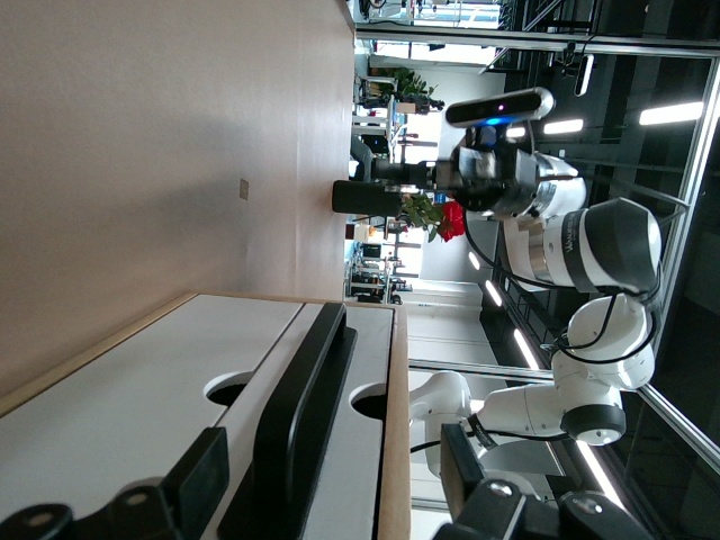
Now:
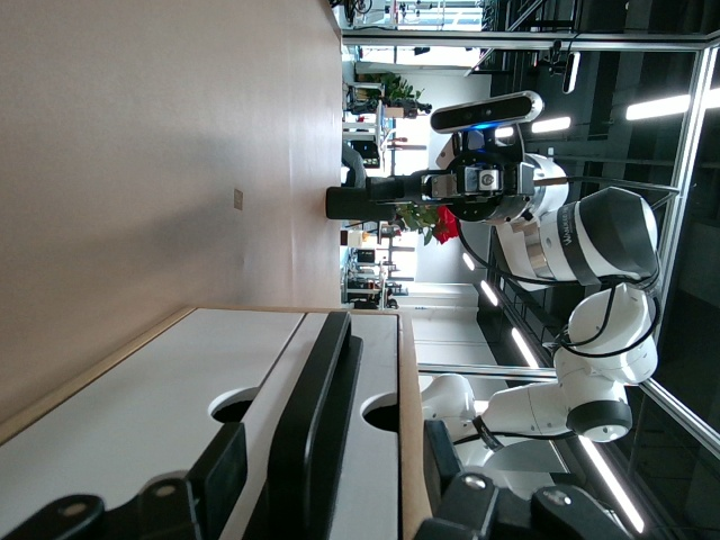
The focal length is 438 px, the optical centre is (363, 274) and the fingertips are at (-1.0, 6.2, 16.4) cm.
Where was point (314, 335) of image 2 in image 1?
[309, 324]
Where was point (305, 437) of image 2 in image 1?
[291, 419]
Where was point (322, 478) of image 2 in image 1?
[305, 459]
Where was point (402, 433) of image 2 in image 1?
[387, 421]
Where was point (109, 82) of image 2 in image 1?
[121, 71]
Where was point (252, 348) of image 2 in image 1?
[250, 334]
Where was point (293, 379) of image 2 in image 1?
[284, 365]
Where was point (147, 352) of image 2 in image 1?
[148, 334]
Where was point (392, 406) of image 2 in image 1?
[380, 396]
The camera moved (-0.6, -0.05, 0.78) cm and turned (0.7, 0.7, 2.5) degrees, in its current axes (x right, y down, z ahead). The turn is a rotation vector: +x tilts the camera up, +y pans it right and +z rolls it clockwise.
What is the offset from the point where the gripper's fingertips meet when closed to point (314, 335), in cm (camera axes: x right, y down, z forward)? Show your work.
Same point in image 1: (309, 324)
Lens distortion: small
Corrected for the turn = (309, 324) rotated by (-0.7, -0.7, -2.5) degrees = (306, 332)
Shift in x = 306 - 314 = -8 px, too small to triangulate
Depth by eye ≈ 33.3 cm
Right of the camera = (x - centre x) * depth / focal length = (314 - 363) * 33.3 / 438 = -3.7 cm
Down from the camera = (y - centre y) * depth / focal length = (335 - 274) * 33.3 / 438 = 4.6 cm
From the fingertips = (right, down, depth) - fingertips = (-3.7, 4.6, 33.3) - (-1.0, 6.2, 16.4) = (-2.7, -1.6, 16.9) cm
Would closing now pinch that exact spot? no
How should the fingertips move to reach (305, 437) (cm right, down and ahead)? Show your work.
Same point in image 1: (291, 419)
Lens distortion: small
Corrected for the turn = (291, 419) rotated by (-0.7, -0.7, -2.5) degrees = (292, 428)
Shift in x = 292 - 305 = -13 px
Pixels from centre = 292 - 363 = -71 px
Depth = (focal length * move right - pixels from centre * move ahead) / shift = (438 * (-0.6) - (-71) * 0.78) / (-13) = (-262.8 - (-55.38)) / (-13) = -207.42 / (-13) = 16.0 cm
Right of the camera = (x - centre x) * depth / focal length = (305 - 363) * 16.0 / 438 = -2.1 cm
Down from the camera = (y - centre y) * depth / focal length = (437 - 274) * 16.0 / 438 = 6.0 cm
From the fingertips = (right, down, depth) - fingertips = (-2.1, 6.0, 16.0) - (-1.0, 6.2, 16.4) = (-1.1, -0.2, -0.4) cm
Would closing now pinch that exact spot? yes
